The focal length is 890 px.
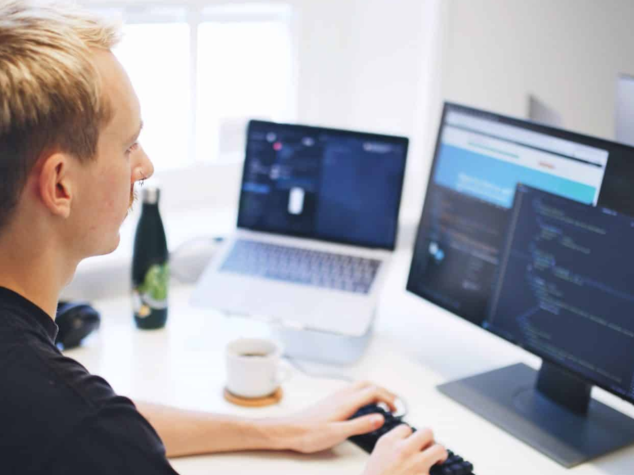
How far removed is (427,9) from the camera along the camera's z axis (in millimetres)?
2350

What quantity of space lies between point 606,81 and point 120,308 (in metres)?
1.71

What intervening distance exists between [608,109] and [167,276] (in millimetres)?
1667

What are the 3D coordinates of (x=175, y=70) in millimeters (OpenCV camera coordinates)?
(-358, -420, 2277)

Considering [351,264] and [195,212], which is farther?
[195,212]

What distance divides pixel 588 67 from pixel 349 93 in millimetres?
755

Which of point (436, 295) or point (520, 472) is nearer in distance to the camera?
point (520, 472)

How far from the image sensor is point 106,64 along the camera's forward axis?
98 centimetres

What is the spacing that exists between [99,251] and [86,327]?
70 cm

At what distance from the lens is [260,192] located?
187 cm

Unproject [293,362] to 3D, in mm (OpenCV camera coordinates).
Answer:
(-45, 239, 1699)

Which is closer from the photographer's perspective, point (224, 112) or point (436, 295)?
point (436, 295)

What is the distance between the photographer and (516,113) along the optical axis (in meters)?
2.58

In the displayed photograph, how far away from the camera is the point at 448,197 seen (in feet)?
5.40

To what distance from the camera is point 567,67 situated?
2.66 metres

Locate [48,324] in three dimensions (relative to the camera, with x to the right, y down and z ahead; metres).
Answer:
(-0.30, 0.10, 0.99)

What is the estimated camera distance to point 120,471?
2.78 ft

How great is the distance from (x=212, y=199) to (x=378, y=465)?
125 centimetres

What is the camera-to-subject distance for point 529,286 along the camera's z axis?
4.91 feet

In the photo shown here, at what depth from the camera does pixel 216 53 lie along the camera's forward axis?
7.69ft

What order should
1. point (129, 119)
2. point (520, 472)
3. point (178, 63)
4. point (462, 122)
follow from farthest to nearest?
point (178, 63) → point (462, 122) → point (520, 472) → point (129, 119)

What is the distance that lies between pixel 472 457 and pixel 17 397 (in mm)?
785

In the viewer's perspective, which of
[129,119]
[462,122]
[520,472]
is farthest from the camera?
[462,122]
